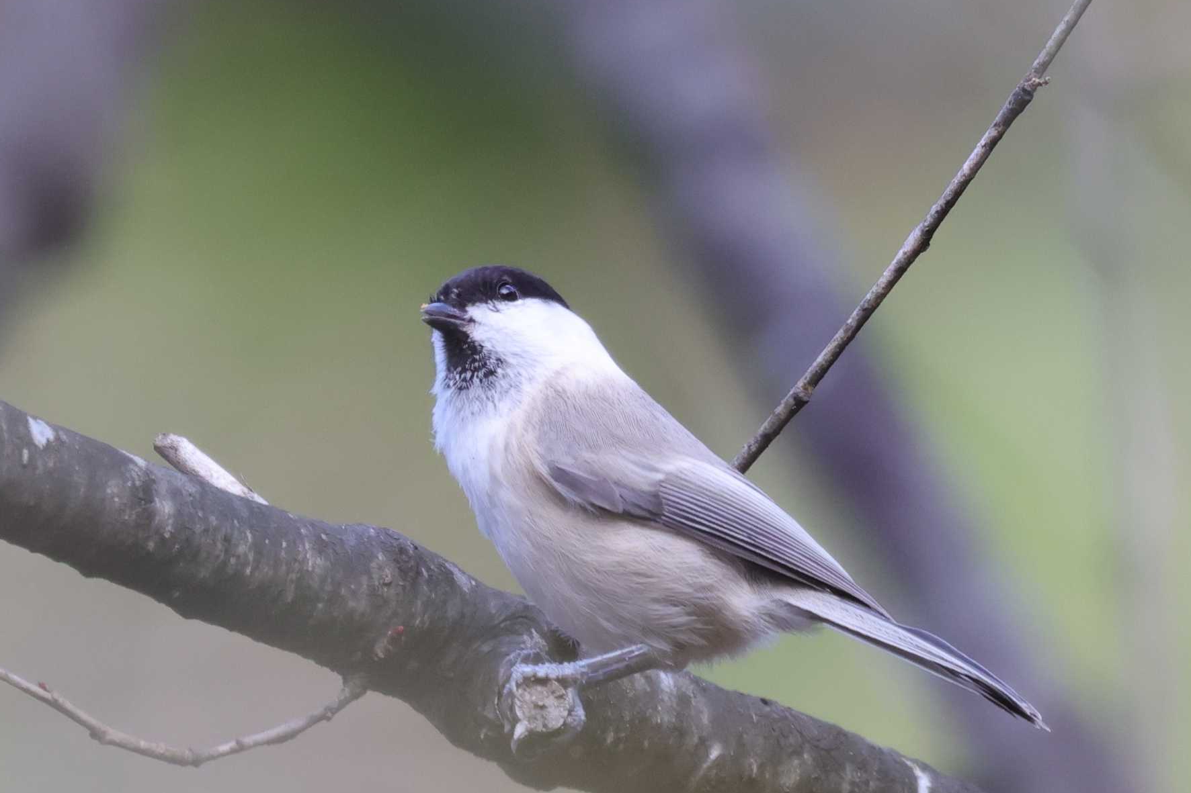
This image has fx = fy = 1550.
What would a ruler say the willow tit is, lengthwise, in inches? Format: JSON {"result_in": 4.8}
How wide is the willow tit, so I know how far to open the claw, in inches? Format: JSON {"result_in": 1.9}
If I'm looking through this camera, how far away is the willow tit, in inches? Format: JSON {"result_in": 9.9}
If I'm looking through this camera, how far away is the small side twig near column 128, row 740, in inches? Format: JSON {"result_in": 7.6}
